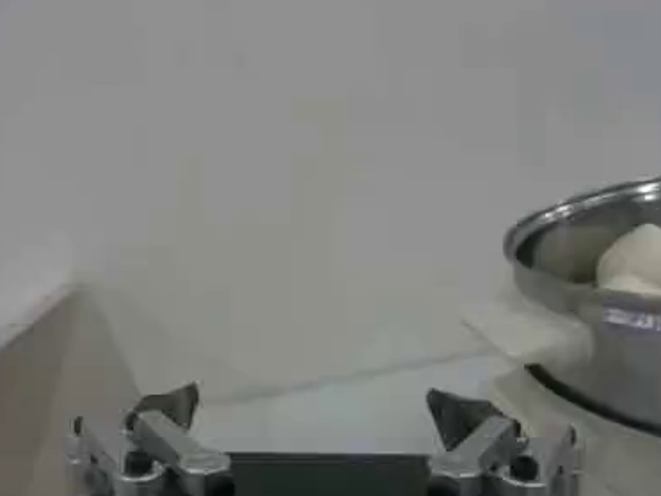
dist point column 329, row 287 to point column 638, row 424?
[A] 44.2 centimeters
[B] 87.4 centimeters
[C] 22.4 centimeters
A
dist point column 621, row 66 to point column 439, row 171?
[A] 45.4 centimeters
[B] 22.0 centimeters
B
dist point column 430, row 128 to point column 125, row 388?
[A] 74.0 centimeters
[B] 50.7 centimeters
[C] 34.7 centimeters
B
